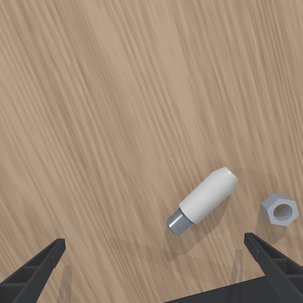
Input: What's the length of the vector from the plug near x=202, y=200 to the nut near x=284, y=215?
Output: 53 millimetres.
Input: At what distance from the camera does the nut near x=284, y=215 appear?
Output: 134 millimetres.
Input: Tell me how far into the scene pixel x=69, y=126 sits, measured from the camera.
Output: 133 millimetres.
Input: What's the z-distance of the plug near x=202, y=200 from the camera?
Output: 123 millimetres.
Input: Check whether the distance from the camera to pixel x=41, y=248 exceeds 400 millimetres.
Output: No.
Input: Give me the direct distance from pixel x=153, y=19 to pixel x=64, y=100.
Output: 66 millimetres.
